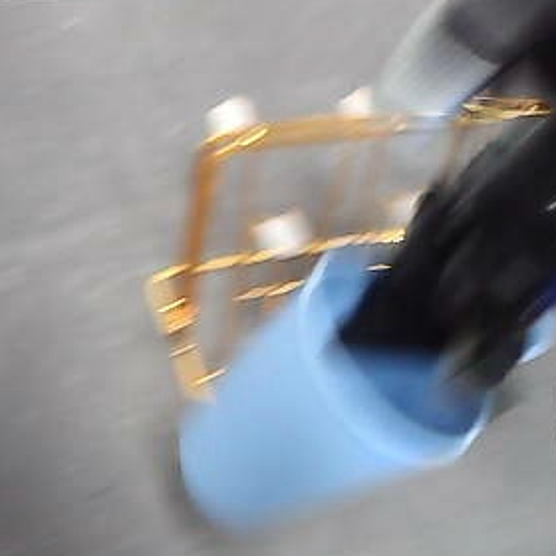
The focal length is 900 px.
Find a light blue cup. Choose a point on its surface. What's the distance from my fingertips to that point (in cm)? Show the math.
Where the fingertips would meet: pixel (262, 399), depth ≈ 13.3 cm
Light blue cup: pixel (316, 419), depth ≈ 34.1 cm
Ahead = object depth - fingertip depth = 34.1 - 13.3 = 20.8 cm
Right of the fingertips ≈ 2.0 cm
Down from the fingertips ≈ 5.0 cm
Straight-line distance = √(ahead² + right² + down²) = √(20.8² + 2.0² + 5.0²) = 21.5 cm
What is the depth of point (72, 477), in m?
0.500
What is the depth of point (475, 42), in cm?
30.3
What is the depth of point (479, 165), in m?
0.319
